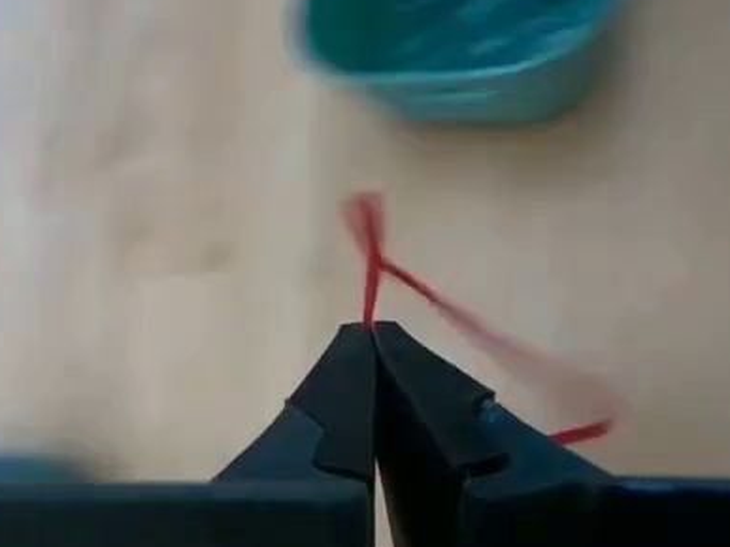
Q: how far point (x=489, y=381) from point (x=138, y=206)
In millimeters, please. Return JSON.
A: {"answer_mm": 192}
Q: how far point (x=227, y=234) from point (x=314, y=417)
In millimeters, please. Return JSON.
A: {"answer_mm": 219}
Q: how far point (x=61, y=144) from point (x=38, y=46)
In millimeters, please. Return JSON.
A: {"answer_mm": 80}
Q: Estimate the camera's range to point (x=227, y=234). In millimeters, please. Return JSON.
A: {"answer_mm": 278}
Q: please estimate depth for point (x=61, y=144)
In millimeters, please. Return JSON.
A: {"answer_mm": 333}
Q: Which has the larger depth value, point (x=138, y=206) or point (x=38, y=46)? Return JSON.
A: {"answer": "point (x=38, y=46)"}
